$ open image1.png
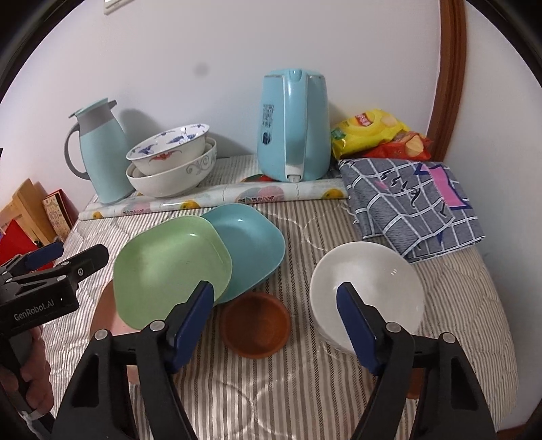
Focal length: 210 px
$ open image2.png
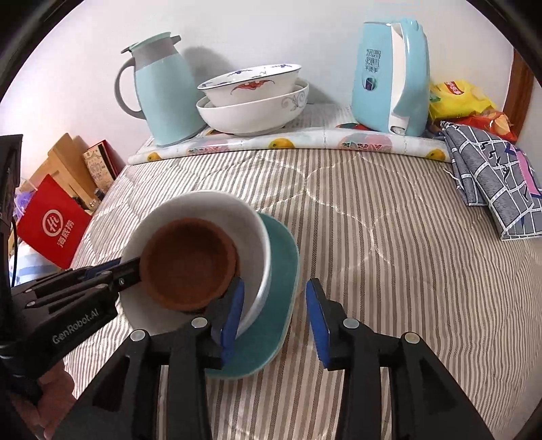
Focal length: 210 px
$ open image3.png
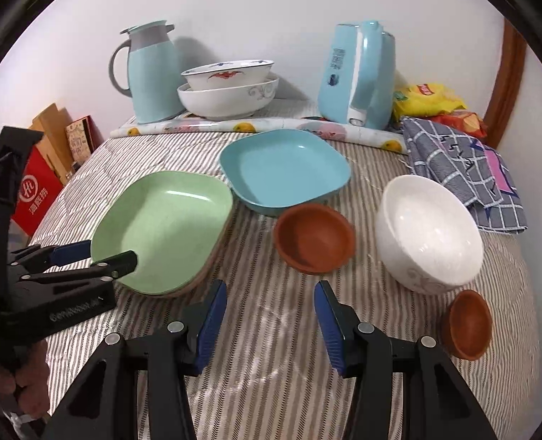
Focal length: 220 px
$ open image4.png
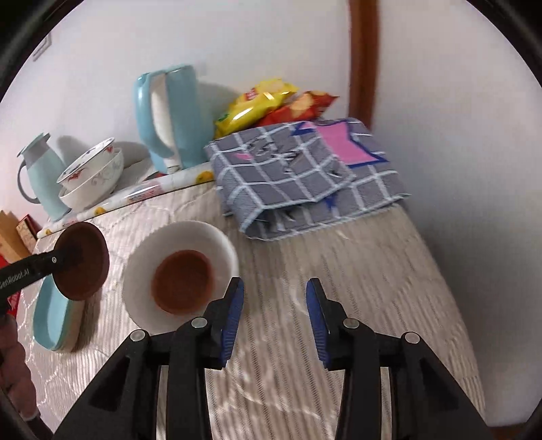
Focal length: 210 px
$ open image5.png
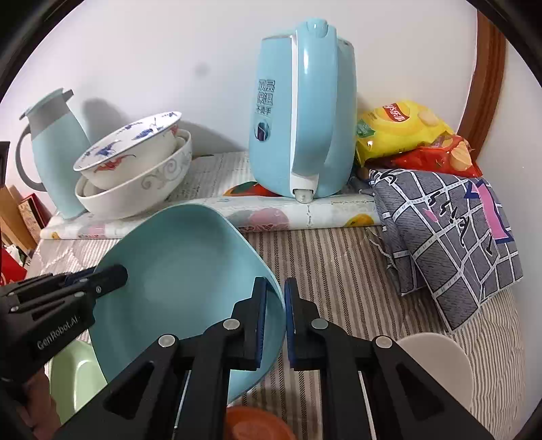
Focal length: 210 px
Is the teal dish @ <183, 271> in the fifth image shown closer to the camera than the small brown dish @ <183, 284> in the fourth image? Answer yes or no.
yes

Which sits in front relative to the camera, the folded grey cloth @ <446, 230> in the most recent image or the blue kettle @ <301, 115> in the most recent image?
blue kettle

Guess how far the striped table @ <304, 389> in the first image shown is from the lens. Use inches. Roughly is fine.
6

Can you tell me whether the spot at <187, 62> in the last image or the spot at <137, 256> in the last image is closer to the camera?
spot at <137, 256> in the last image

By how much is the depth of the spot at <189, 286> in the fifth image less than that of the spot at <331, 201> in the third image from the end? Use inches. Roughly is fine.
4

